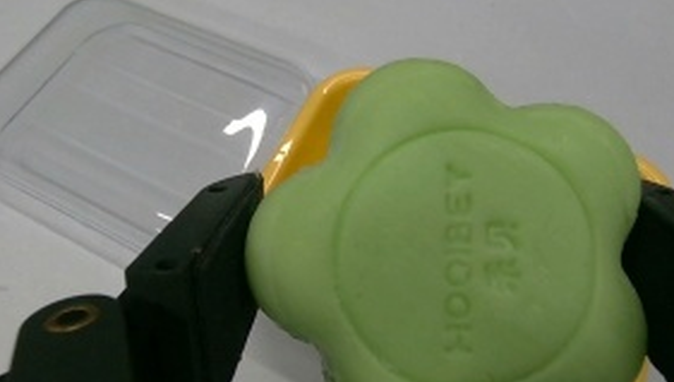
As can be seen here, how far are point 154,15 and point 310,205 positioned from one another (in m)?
0.225

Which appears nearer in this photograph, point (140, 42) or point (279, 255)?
point (279, 255)

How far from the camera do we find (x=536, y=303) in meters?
0.070

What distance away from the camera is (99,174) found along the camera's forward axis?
228mm

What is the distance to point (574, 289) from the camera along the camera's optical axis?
70 millimetres

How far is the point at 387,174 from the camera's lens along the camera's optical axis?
7.3cm

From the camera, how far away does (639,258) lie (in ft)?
0.261

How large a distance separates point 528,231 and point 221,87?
0.193 meters

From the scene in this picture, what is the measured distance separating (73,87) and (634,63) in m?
0.254

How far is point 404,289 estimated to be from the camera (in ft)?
0.237

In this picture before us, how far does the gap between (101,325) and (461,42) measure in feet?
0.680

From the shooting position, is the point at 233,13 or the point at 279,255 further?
the point at 233,13

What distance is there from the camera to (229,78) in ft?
0.792

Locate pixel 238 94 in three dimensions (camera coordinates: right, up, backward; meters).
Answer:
(-0.043, 0.043, -0.237)

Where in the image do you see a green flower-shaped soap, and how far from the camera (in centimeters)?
(449, 277), 7.1 centimeters

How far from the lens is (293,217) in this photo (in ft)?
0.251

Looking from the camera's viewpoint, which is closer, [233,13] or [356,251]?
[356,251]

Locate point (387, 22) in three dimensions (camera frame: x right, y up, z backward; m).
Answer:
(0.024, 0.079, -0.245)
